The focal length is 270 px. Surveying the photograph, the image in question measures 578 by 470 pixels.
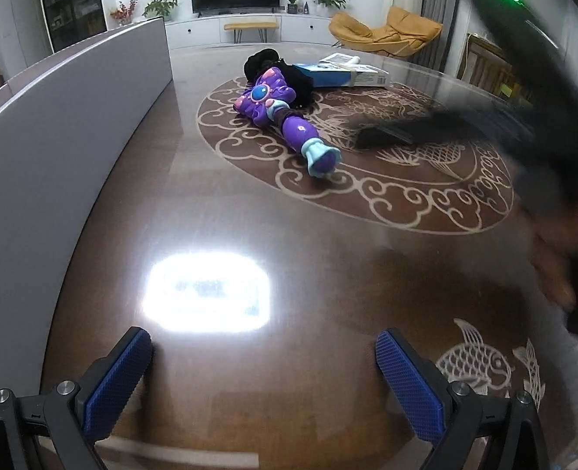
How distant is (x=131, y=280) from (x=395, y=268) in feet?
0.465

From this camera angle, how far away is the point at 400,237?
0.153 meters

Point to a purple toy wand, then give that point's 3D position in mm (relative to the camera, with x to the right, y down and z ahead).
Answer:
[286, 119], at (-1, -83, 181)

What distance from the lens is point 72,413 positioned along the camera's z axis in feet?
0.141

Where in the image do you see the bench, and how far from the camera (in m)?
[225,221], 0.150 m

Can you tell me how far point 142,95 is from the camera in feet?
0.745

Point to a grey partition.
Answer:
(29, 160)

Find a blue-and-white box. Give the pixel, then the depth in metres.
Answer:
(349, 76), 0.286 metres

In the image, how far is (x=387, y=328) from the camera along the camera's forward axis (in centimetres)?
11.8

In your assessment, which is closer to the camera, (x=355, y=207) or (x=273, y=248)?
(x=273, y=248)

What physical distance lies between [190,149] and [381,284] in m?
0.167

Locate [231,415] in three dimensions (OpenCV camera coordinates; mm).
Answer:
(-22, 72, 89)

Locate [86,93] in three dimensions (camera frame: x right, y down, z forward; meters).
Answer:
(-0.133, -0.100, 0.125)

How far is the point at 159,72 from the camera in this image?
0.263 metres

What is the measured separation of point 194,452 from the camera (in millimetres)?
77

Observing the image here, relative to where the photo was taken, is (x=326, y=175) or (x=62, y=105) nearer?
(x=62, y=105)

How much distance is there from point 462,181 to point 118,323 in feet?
0.886

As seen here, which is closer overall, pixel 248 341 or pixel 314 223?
pixel 248 341

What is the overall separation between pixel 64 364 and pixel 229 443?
91 mm

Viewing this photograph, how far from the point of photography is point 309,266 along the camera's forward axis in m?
0.136

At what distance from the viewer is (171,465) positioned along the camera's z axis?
7.1 centimetres
